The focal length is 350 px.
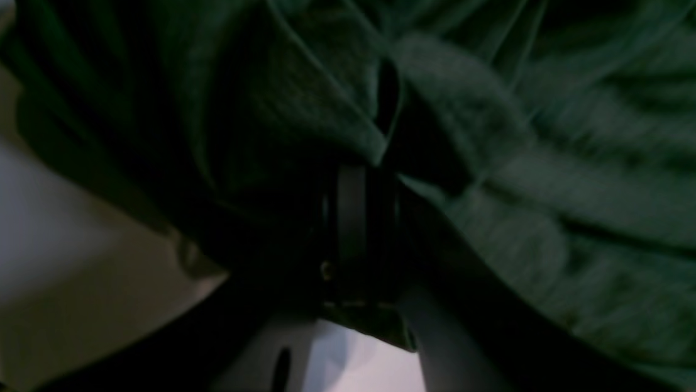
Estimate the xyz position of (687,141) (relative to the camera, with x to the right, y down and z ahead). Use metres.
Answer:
(0.137, -0.022, 0.130)

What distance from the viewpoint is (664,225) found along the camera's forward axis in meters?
0.13

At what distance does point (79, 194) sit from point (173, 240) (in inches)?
1.62

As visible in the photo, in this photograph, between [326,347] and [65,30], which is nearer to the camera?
[65,30]

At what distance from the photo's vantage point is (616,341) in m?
0.14

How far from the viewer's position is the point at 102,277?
0.14 meters

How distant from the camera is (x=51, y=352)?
0.14 metres

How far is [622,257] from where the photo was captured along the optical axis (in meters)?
0.13

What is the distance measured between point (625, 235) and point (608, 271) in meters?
0.02

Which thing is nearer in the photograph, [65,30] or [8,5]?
[65,30]

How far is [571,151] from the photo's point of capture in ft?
0.42

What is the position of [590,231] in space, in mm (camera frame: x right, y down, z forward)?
(93, 13, 127)

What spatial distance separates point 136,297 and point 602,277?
186 mm

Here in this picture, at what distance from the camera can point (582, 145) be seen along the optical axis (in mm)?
127

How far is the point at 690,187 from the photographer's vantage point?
13.6cm

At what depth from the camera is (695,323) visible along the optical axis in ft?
0.44

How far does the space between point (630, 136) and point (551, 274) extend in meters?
0.06

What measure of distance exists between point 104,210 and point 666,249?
9.11 inches

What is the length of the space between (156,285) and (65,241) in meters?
0.04

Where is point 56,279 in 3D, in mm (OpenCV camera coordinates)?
(-117, 33, 143)
